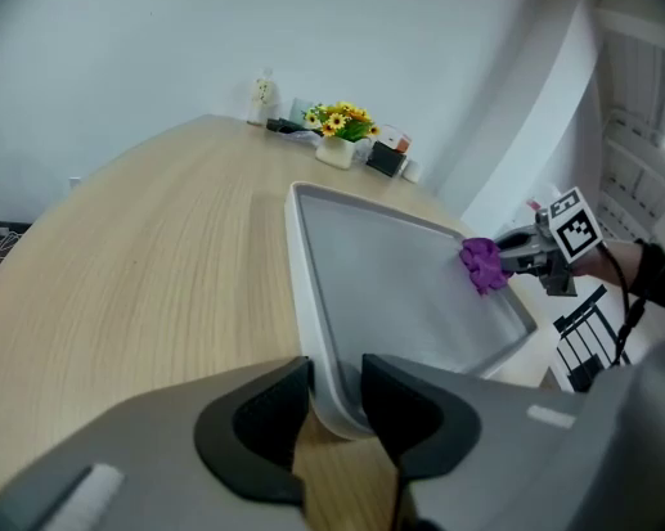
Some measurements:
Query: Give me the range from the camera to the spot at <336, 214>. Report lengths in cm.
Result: Approx. 25.2 cm
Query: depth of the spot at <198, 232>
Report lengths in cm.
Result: Approx. 15.9 cm
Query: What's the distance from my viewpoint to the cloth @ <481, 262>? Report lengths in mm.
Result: Approx. 267 mm
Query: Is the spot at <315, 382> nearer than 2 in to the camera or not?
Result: No
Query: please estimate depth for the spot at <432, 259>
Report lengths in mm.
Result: Approx. 247 mm
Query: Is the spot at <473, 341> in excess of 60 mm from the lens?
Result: Yes
